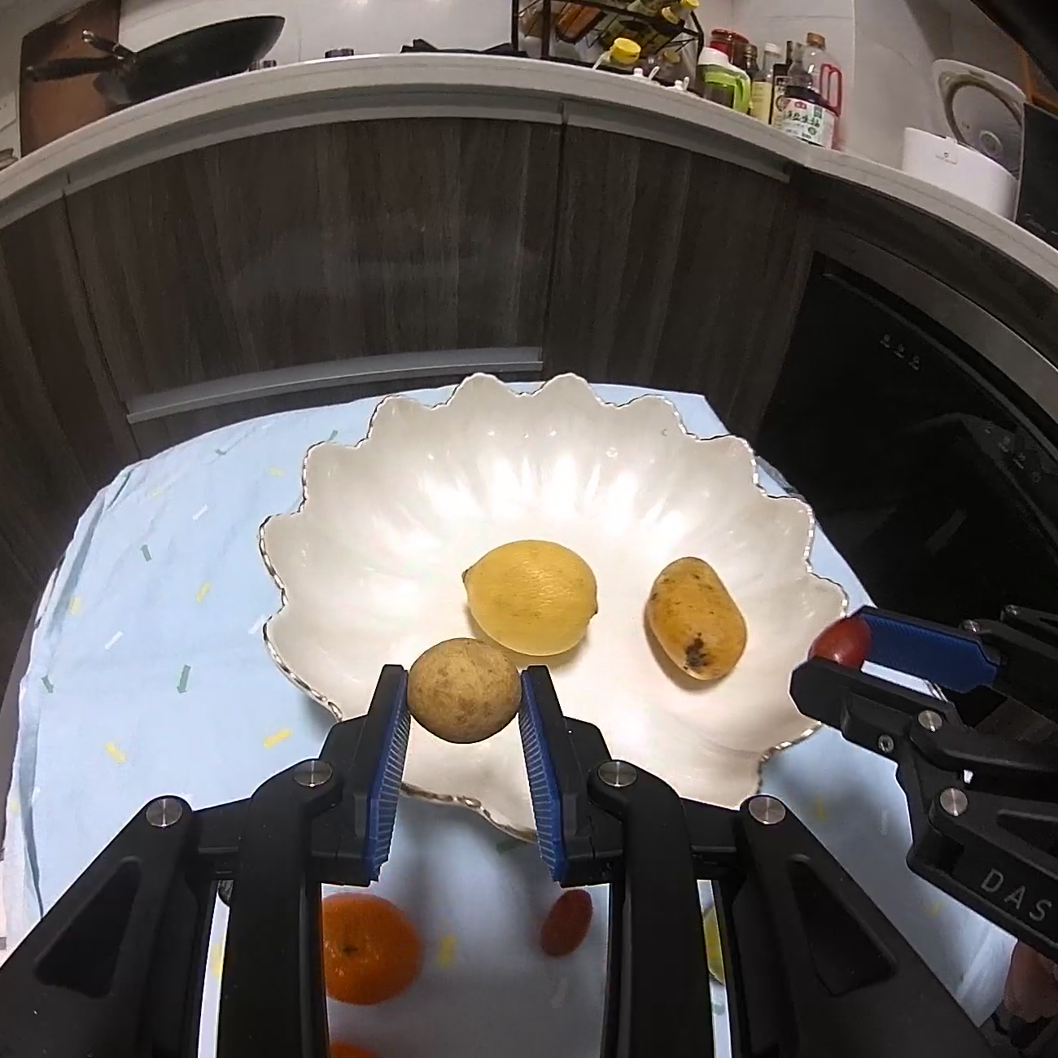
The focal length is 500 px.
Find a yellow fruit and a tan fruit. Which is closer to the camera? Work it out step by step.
Yellow fruit: at (531, 592), depth ≈ 21.4 cm
Tan fruit: at (462, 688), depth ≈ 10.5 cm
Depths: 10.5 < 21.4
Closer: tan fruit
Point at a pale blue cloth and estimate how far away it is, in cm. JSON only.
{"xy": [150, 684], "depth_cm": 22.3}
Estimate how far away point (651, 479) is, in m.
0.30
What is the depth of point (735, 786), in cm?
14.6
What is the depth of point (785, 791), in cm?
18.9
